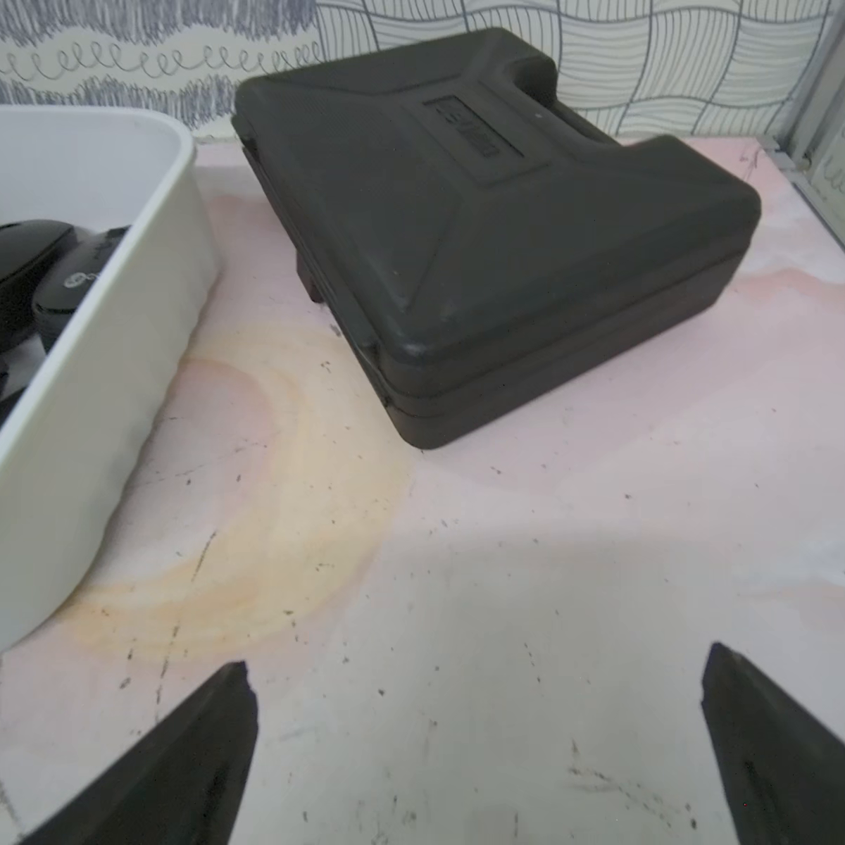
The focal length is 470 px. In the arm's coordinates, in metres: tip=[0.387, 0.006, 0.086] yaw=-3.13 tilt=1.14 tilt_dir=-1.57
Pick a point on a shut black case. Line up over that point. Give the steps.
Shut black case: at (489, 241)
Where the gripper would land: (471, 733)
Gap right in the picture: about 0.003 m
Gap up in the picture: about 0.143 m
Picture right, in the arm's axes = (cos(yaw), sin(yaw)) = (cos(-3.13), sin(-3.13)) = (-1.000, -0.012)
Picture up, in the arm's axes = (-sin(yaw), cos(yaw)) = (0.012, -1.000)
Move = gap right * picture right + gap up * picture up = 0.003 * (-1.000, -0.012) + 0.143 * (0.012, -1.000) = (-0.001, -0.143) m
Target = tip + move = (0.387, 0.006) + (-0.001, -0.143) = (0.386, -0.137) m
Distance to move = sqrt((-0.001)^2 + (-0.143)^2) = 0.143 m
Lined up to begin with (within 0.02 m)? 0.143 >= 0.02, so no
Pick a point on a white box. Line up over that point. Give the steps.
White box: at (50, 467)
Where the gripper would land: (471, 733)
Gap right in the picture: about -0.129 m
Gap up in the picture: about 0.056 m
Picture right, in the arm's axes = (cos(yaw), sin(yaw)) = (cos(-3.13), sin(-3.13)) = (-1.000, -0.012)
Picture up, in the arm's axes = (-sin(yaw), cos(yaw)) = (0.012, -1.000)
Move = gap right * picture right + gap up * picture up = -0.129 * (-1.000, -0.012) + 0.056 * (0.012, -1.000) = (0.130, -0.054) m
Target = tip + move = (0.387, 0.006) + (0.130, -0.054) = (0.517, -0.048) m
Distance to move = sqrt(0.130^2 + (-0.054)^2) = 0.141 m
Lined up to begin with (within 0.02 m)? 0.141 >= 0.02, so no
